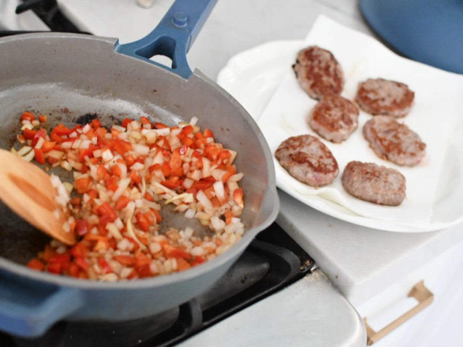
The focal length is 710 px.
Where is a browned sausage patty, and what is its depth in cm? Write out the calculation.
Pixel: (374, 183)
Endpoints: (342, 174), (405, 192)
Apparent span = sqrt((405 - 342)^2 + (192 - 174)^2) = 66 px
True span ≈ 6.2 cm
Distance = focal length * true span / apparent span = 710 * 6.2 / 66 = 66.7 cm
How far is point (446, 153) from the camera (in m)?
0.754
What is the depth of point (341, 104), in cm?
76.2
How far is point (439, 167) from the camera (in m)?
0.733
